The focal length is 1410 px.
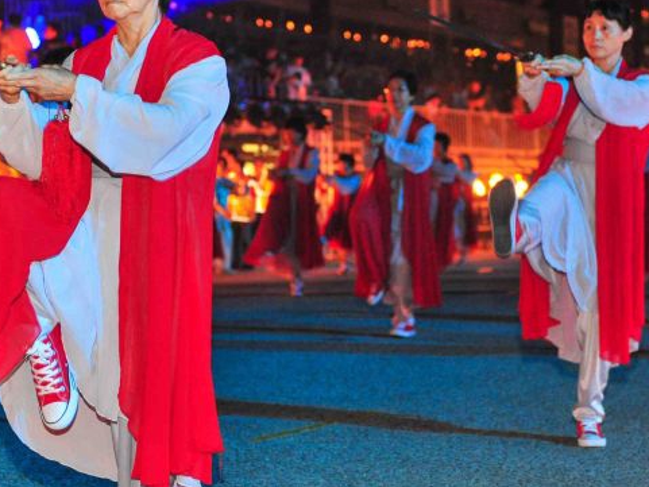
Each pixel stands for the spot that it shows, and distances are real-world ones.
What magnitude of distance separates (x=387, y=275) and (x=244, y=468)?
655cm

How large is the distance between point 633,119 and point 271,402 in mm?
2548

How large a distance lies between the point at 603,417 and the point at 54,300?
3.44 m

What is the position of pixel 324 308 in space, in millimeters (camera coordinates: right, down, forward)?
(2, 659, 14416)

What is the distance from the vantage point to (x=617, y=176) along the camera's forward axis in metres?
6.34

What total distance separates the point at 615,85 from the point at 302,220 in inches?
443

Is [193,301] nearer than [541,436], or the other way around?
[193,301]

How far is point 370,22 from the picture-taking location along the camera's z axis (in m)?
32.6

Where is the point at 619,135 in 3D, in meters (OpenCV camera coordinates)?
(1.34, -0.49, 6.35)

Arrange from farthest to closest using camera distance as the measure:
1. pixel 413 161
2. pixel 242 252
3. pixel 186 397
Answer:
pixel 242 252, pixel 413 161, pixel 186 397

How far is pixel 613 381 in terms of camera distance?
27.3ft

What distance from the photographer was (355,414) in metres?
7.03

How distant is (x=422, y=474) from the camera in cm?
547

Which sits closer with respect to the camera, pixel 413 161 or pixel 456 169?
pixel 413 161

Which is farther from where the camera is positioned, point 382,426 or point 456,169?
point 456,169

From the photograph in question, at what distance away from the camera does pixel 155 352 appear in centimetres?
386

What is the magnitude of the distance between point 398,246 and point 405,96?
4.35 ft

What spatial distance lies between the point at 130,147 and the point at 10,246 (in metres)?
0.45

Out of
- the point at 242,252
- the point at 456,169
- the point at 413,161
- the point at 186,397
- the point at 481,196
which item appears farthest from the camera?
the point at 481,196

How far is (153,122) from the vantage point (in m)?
3.69

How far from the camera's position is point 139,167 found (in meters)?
3.74

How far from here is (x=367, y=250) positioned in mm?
12375

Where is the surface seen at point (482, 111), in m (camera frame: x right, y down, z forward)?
(3.33, -2.78, 29.48)
